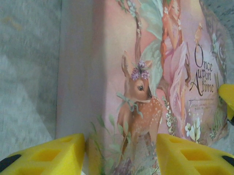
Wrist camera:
Question: how far behind the point at <71, 138>, depth-wise, is the point at <58, 20>?
Answer: Along the optical axis, the point at <58, 20> lies beyond the point at <71, 138> by 2.6 inches.

Question: What's the as-the-crow-flies distance from the pink box @ <109, 73> to the point at <219, 13>?
Answer: Measured point to point, the pink box @ <109, 73> and the point at <219, 13> are 22.9 inches apart.

Question: Is the point at <125, 135> further away from the camera than the point at <24, 156>? (Y/N)
Answer: Y

Question: Which is further into the scene, the point at <219, 13> or the pink box @ <109, 73>?
Answer: Seen from the camera, of the point at <219, 13> and the pink box @ <109, 73> the further one is the point at <219, 13>.

Question: What's the 3D distance the point at <111, 40> to the point at <176, 55>?
Answer: distance from the point at <111, 40> to the point at <176, 55> is roughly 2.8 inches

